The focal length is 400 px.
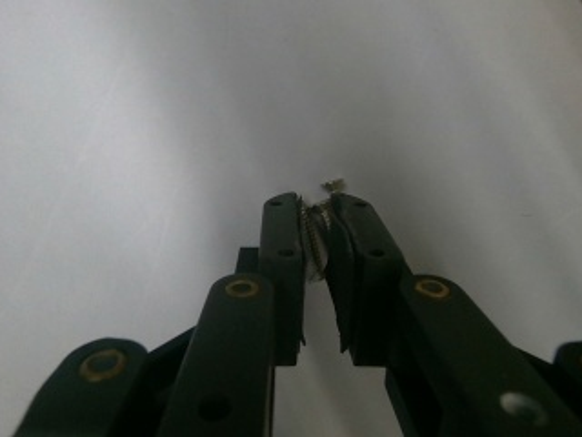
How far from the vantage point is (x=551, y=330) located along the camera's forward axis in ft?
0.409

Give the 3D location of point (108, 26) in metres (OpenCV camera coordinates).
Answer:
(-0.055, -0.058, 0.117)

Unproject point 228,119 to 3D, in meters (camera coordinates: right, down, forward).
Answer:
(-0.019, -0.030, 0.119)

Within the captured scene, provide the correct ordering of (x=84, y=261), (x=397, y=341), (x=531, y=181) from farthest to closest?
(x=531, y=181), (x=84, y=261), (x=397, y=341)

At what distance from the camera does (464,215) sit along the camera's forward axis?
0.411 feet

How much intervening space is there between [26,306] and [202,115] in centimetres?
7.3

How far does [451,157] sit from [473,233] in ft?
0.082

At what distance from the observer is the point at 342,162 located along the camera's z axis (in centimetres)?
12.2

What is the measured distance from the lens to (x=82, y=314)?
10.7cm

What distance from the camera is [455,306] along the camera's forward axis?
6.7 cm

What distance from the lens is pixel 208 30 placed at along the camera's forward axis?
0.397 ft

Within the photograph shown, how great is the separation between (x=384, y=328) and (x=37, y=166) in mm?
103

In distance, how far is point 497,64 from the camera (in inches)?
5.21

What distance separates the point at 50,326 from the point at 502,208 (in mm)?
139

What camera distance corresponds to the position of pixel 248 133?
119mm

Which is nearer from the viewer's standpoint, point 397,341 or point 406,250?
point 397,341

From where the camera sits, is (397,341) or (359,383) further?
(359,383)
